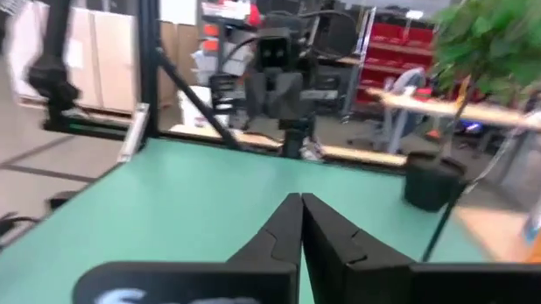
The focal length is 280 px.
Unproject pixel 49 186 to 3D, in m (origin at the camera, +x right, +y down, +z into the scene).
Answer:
(-1.478, 0.229, 1.877)

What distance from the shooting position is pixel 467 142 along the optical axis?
3.519 metres

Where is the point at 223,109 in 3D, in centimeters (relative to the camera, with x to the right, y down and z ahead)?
(-6.7, -6.0, 40.3)

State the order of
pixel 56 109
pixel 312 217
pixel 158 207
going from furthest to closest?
pixel 56 109 > pixel 158 207 > pixel 312 217

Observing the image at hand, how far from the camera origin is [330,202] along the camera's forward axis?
0.550 meters

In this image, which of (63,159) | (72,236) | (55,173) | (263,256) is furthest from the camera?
(63,159)

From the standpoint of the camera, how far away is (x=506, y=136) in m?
2.879

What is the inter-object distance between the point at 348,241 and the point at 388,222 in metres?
0.499

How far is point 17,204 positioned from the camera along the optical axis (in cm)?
167.1

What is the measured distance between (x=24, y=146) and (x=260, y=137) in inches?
98.65

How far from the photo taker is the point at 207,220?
45.2 cm

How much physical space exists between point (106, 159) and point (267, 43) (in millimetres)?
2361

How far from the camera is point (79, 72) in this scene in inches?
114.83

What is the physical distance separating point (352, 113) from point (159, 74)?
11.240ft

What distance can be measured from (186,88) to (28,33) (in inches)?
122.10

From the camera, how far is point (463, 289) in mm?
34

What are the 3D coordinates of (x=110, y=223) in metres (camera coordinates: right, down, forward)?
(-0.235, 0.106, 0.414)

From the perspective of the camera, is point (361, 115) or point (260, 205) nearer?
point (260, 205)

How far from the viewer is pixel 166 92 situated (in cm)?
358.7

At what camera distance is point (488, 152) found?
324.9cm

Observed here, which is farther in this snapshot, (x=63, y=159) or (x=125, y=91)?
(x=125, y=91)

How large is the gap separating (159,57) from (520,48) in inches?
25.47
